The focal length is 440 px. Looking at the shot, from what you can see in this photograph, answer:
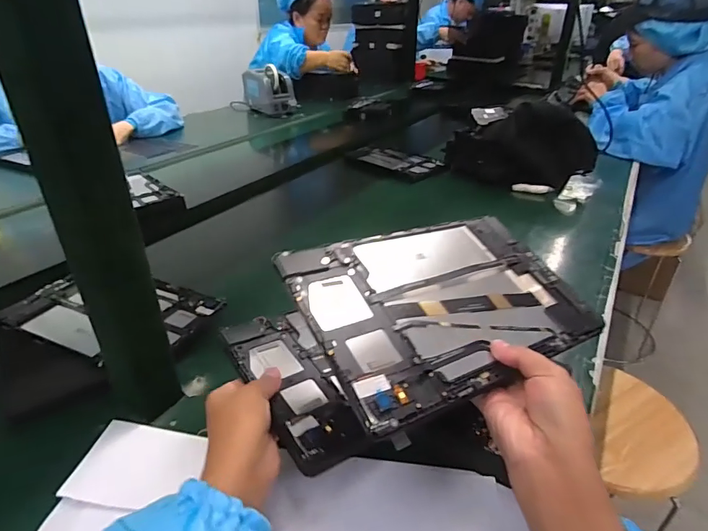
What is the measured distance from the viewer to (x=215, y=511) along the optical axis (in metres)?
0.243

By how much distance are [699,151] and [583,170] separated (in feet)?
1.681

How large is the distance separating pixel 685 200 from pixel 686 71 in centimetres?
35.6

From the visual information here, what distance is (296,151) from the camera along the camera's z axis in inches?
73.01

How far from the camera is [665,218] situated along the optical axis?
1307mm

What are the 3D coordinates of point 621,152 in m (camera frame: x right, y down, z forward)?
(0.703, -0.297, 1.150)

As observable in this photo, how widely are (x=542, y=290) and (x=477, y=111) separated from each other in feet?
2.396

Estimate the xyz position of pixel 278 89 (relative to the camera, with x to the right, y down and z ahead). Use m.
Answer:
(-0.260, -0.603, 1.504)

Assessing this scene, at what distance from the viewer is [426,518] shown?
0.341m

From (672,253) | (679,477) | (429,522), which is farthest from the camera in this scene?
(672,253)

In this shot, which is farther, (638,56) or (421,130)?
(421,130)

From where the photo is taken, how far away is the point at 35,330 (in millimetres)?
512

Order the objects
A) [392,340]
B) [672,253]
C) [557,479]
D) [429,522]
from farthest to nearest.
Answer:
[672,253], [429,522], [392,340], [557,479]

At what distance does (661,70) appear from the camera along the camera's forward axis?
121.9 cm

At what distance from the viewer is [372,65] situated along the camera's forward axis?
211.7 cm

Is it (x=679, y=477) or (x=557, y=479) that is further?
(x=679, y=477)

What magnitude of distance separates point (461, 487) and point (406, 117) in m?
1.835

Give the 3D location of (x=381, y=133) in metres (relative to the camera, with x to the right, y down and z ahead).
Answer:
(0.103, -0.494, 1.636)

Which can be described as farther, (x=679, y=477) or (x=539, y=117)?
(x=539, y=117)

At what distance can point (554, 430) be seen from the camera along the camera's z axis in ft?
0.826

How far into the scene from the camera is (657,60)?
47.76 inches

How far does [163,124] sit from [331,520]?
128.0cm

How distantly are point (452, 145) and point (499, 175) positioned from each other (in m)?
0.144
